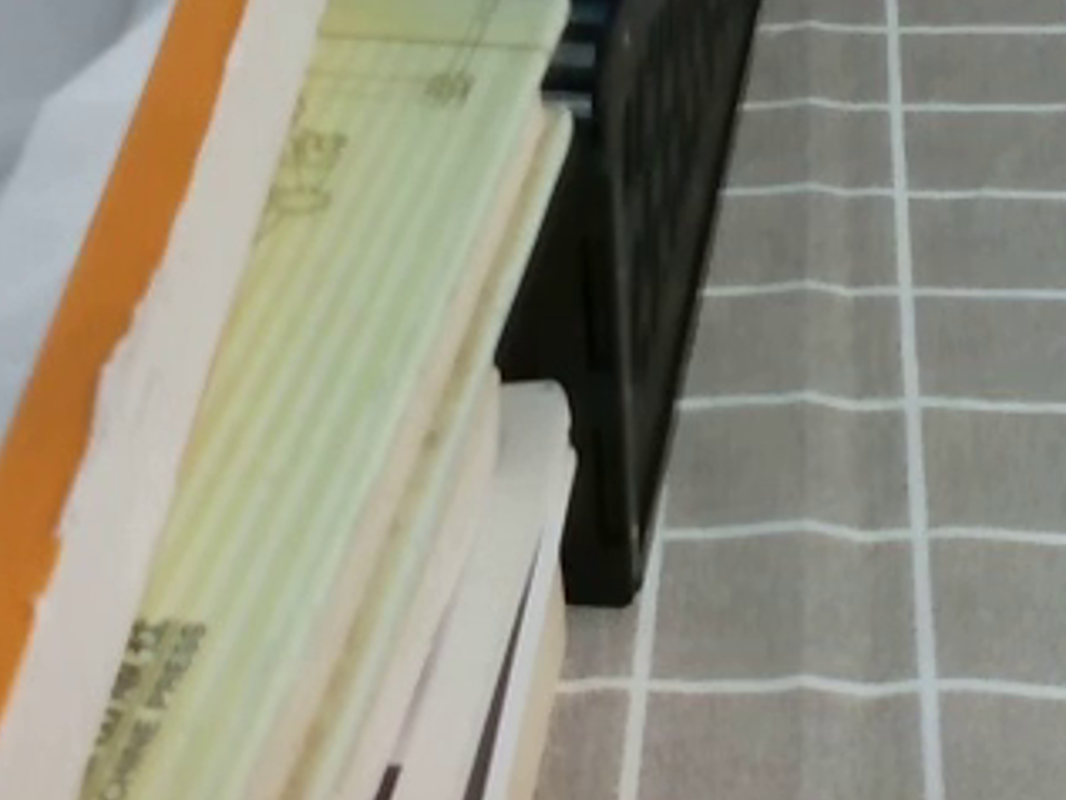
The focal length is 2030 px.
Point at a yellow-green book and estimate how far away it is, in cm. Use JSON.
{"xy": [418, 115], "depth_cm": 25.1}
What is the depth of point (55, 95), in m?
0.22
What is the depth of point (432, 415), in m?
0.23
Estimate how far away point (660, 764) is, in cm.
33.9
